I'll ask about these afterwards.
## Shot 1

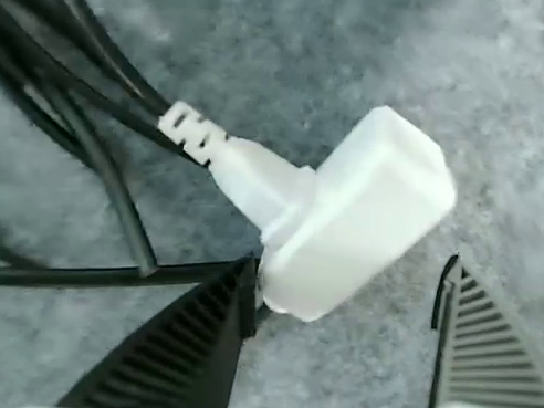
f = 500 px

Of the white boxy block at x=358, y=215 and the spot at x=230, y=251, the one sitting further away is the spot at x=230, y=251.
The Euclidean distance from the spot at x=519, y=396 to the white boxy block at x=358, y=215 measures 0.042 metres.
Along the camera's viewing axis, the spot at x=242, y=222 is 0.140 metres out.
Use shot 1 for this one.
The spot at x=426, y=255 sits 0.138 metres from the camera.
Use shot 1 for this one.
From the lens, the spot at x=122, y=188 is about 0.129 metres away.
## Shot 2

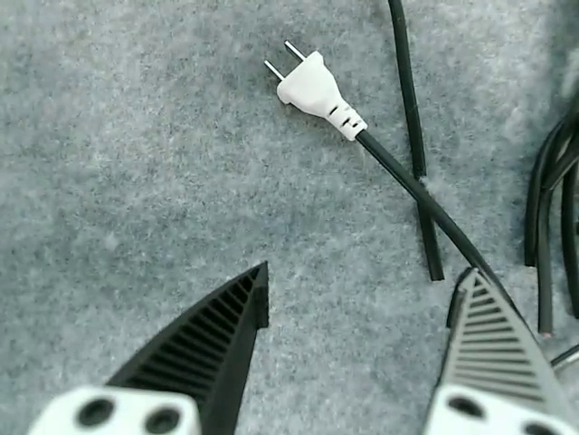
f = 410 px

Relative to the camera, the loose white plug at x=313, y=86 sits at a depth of 0.169 metres.
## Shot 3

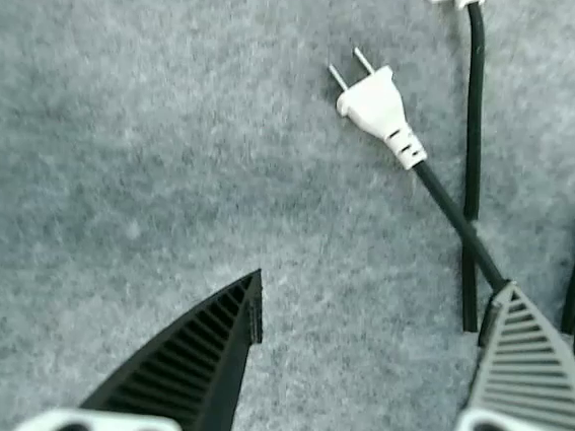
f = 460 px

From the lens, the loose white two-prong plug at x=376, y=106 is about 0.177 metres away.
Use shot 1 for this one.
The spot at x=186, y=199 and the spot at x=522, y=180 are 0.090 metres apart.
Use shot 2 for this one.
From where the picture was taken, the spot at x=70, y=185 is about 0.180 metres away.
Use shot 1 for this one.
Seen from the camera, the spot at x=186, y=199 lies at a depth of 0.139 metres.
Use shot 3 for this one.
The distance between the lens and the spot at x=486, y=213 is 0.185 metres.
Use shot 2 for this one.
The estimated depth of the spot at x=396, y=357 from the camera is 0.166 metres.
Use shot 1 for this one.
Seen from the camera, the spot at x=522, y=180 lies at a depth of 0.129 metres.
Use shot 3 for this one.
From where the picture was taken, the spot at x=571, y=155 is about 0.189 metres away.
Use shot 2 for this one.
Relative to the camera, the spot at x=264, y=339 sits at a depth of 0.169 metres.
